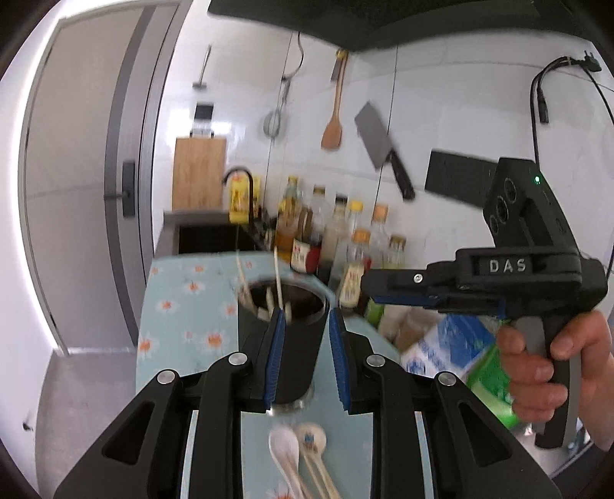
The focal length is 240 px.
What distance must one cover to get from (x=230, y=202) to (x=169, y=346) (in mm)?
895

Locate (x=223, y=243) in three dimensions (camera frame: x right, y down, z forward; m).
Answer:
(-0.427, -0.069, 1.133)

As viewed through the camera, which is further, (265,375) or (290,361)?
(290,361)

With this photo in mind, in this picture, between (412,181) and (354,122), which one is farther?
(354,122)

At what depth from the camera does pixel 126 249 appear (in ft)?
3.202

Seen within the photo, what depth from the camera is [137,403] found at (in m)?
0.049

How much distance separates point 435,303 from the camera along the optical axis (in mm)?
171

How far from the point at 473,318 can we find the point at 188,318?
0.537 meters

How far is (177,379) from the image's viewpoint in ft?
0.210

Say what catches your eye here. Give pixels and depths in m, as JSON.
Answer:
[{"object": "bench", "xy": [184, 307], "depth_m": 0.462}, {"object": "wooden spatula", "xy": [333, 127], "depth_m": 0.663}, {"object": "white tiled wall", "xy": [441, 115], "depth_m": 0.362}, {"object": "cutting board", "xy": [200, 173], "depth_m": 1.010}, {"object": "black tap", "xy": [251, 198], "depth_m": 1.056}, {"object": "cleaver", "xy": [378, 144], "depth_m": 0.514}]

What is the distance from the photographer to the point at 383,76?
466mm

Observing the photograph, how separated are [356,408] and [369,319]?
1.533 ft

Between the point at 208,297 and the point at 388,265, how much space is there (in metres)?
0.411

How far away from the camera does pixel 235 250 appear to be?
1179 millimetres

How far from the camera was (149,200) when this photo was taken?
3.135 ft

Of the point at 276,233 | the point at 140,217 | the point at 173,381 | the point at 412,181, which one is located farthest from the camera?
the point at 140,217

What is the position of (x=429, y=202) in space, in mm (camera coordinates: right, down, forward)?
(245, -109, 426)

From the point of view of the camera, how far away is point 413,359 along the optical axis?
0.364 metres
